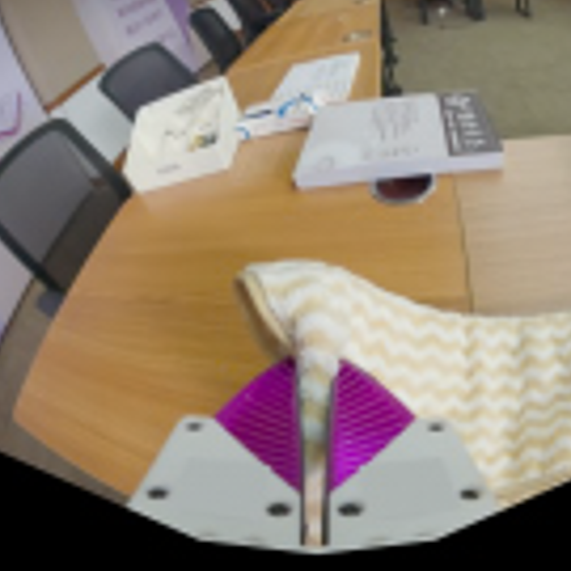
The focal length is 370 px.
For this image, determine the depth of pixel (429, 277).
35.0 cm

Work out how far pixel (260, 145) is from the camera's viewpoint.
63.5 cm

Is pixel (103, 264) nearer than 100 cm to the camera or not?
yes

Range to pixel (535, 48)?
197.2 cm

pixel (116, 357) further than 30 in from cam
no

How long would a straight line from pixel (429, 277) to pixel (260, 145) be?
42.1 cm

